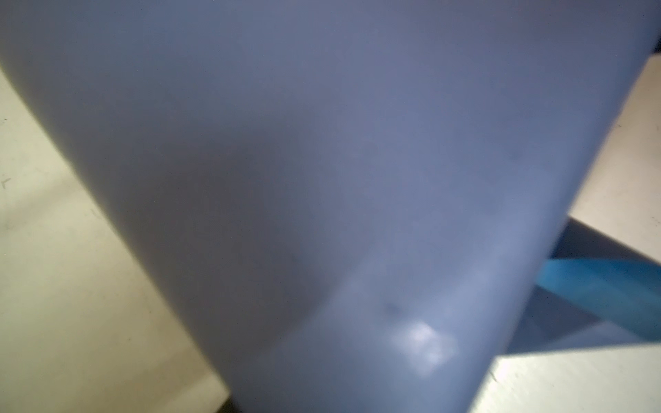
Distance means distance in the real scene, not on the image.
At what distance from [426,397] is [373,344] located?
0.061 ft

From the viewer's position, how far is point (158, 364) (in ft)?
0.316

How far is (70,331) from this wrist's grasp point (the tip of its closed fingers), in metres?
0.114

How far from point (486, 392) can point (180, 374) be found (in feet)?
0.422

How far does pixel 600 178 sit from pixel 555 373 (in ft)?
0.353

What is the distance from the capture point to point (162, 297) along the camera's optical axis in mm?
106

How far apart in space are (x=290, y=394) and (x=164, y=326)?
0.072 meters

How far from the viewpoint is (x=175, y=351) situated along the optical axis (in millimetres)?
98

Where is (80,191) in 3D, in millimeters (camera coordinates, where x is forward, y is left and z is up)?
(124, 134, 7)

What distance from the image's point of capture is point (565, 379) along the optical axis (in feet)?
0.325

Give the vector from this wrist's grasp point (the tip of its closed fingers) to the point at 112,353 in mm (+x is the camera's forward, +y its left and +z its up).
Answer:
(2, 92, -8)

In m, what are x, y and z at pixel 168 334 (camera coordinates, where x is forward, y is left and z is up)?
(0.100, 0.070, -0.052)

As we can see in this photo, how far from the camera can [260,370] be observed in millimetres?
69

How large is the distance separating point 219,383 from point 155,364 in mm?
28

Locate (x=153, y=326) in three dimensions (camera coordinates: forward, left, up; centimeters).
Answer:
(10.1, 7.7, -5.0)

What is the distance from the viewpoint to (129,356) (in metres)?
0.097

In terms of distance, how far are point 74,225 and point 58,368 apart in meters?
0.061

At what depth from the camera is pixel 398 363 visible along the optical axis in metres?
0.061

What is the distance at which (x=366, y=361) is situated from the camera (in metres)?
0.061

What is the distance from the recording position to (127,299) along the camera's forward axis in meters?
0.105
